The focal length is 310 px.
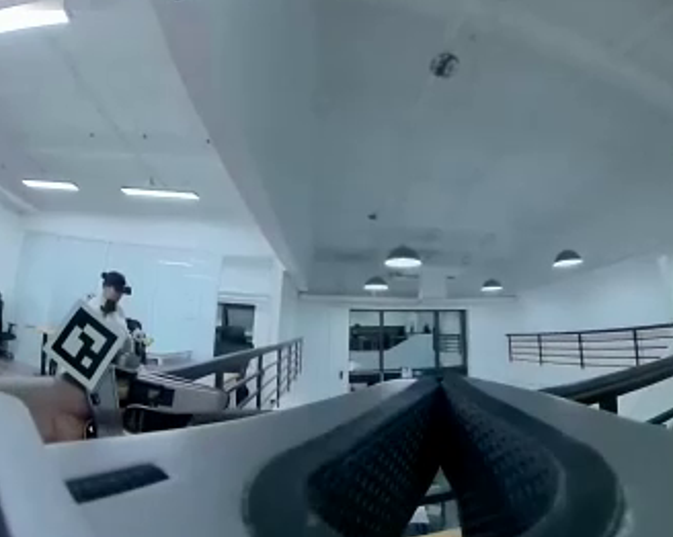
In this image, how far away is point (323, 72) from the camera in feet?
8.920

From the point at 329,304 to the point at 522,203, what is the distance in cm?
510.6

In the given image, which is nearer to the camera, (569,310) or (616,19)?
(616,19)

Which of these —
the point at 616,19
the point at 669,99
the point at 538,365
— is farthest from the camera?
the point at 538,365

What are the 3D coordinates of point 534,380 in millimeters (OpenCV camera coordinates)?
(4630, 2952, 6442)

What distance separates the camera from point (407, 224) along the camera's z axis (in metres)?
6.040

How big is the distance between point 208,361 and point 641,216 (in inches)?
243.98

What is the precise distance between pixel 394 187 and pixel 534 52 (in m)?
2.968

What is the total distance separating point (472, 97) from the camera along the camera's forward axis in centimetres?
264.4

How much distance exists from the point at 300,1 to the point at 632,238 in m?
5.999

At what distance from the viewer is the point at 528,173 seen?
148.45 inches

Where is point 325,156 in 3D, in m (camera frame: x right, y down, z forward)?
(-0.201, -1.506, 4.154)

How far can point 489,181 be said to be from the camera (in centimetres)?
417.6

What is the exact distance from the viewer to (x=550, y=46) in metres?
1.793

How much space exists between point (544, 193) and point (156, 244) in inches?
262.56

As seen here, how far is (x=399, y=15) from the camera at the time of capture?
1955 millimetres

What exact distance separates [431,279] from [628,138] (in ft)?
16.441

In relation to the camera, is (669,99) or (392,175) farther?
(392,175)

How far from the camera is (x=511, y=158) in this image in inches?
138.84

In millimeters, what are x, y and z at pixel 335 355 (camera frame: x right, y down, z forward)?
(-72, 2120, 7732)

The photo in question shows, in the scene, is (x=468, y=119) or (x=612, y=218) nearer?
(x=468, y=119)

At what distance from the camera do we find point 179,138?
172.14 inches

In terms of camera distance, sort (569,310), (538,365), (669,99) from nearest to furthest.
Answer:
(669,99) < (569,310) < (538,365)
